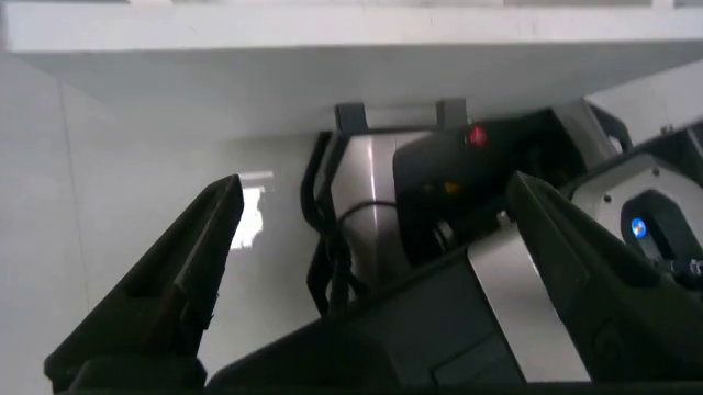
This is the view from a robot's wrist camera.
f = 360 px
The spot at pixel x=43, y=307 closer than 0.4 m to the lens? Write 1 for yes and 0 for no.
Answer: 0
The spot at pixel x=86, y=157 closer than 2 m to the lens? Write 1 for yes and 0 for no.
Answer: 1
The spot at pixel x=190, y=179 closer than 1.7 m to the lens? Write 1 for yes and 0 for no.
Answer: 1
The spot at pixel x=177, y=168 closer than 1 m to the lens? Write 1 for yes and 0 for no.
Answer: 1
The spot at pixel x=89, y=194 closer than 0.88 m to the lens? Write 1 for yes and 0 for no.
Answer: 1
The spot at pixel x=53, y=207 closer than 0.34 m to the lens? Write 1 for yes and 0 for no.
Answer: 0
